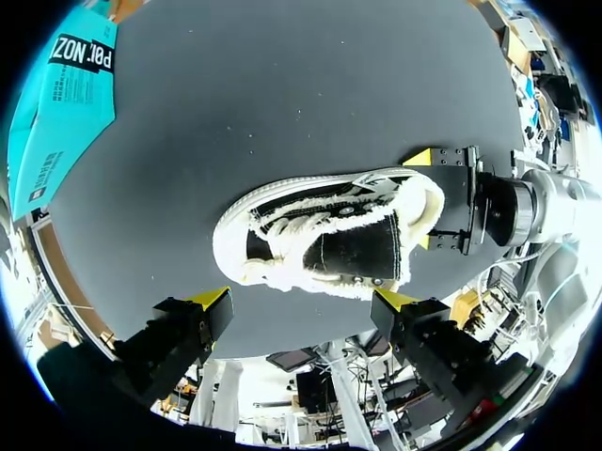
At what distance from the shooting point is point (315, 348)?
1.004 metres

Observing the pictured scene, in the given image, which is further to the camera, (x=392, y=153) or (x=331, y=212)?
(x=392, y=153)

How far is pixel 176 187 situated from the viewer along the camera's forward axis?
200mm

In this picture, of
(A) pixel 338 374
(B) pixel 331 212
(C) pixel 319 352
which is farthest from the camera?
(C) pixel 319 352

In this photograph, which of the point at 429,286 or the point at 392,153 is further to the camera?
the point at 429,286

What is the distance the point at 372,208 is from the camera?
13.4 cm

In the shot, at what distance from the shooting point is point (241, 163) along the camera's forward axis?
0.202 m

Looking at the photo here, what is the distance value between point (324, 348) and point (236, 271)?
112.2 cm

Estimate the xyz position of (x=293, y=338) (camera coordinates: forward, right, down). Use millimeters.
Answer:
(302, -17, 206)

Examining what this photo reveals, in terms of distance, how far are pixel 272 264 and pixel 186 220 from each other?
137 millimetres

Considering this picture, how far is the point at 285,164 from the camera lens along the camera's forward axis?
0.207 m

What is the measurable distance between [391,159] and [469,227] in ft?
0.431

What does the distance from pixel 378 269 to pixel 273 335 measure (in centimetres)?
24.6

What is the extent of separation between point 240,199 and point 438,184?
0.264 metres

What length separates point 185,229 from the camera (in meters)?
0.219

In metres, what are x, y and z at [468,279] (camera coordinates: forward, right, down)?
(0.319, 0.378, 0.135)

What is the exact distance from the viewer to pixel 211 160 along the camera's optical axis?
0.644ft

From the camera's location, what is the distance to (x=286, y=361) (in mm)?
941

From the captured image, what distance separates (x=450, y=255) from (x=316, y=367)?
1.243 metres

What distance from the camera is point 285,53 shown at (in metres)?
0.163

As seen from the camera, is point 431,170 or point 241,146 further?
point 431,170

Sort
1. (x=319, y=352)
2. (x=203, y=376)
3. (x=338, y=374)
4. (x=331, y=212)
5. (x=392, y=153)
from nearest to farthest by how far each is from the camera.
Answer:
(x=331, y=212)
(x=392, y=153)
(x=338, y=374)
(x=319, y=352)
(x=203, y=376)

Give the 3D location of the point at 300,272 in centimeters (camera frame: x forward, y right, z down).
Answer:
(15.1, -0.2, 4.1)
